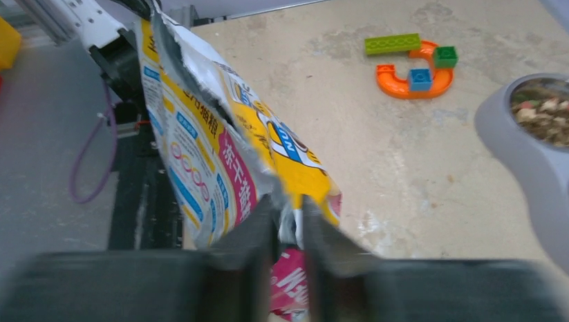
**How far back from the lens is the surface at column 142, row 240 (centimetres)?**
Approx. 43.4 centimetres.

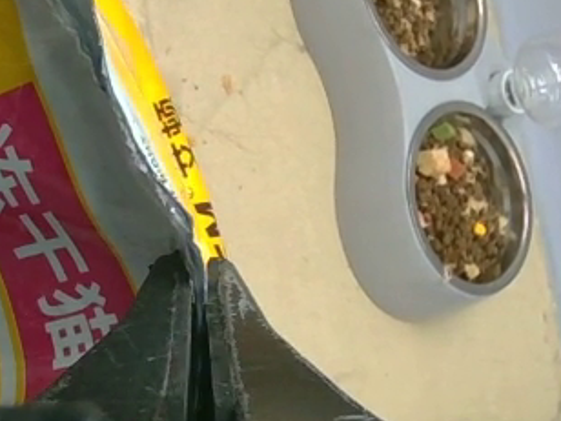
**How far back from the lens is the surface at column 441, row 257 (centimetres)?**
Approx. 53.8 centimetres.

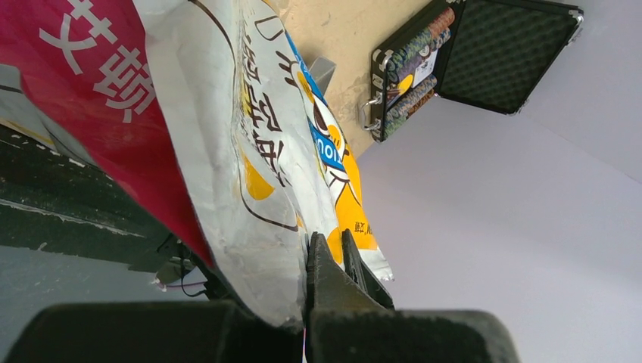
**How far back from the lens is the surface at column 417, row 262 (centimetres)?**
Approx. 78.1 centimetres.

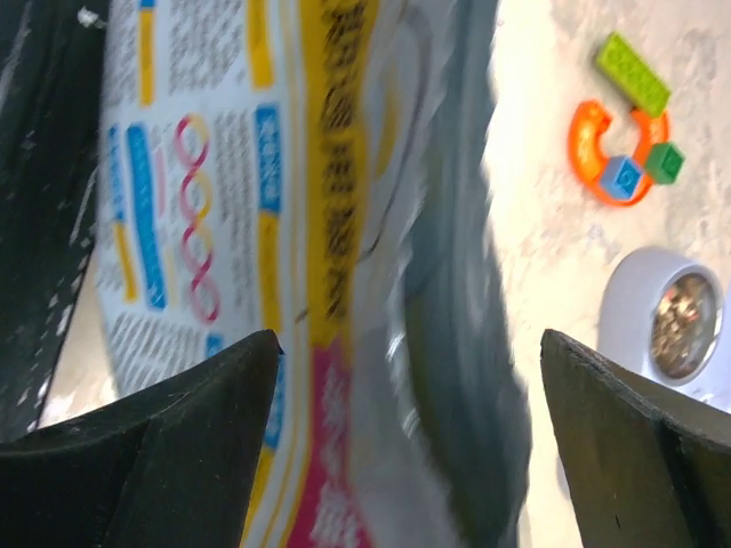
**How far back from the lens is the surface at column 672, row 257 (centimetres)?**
Approx. 50.7 centimetres.

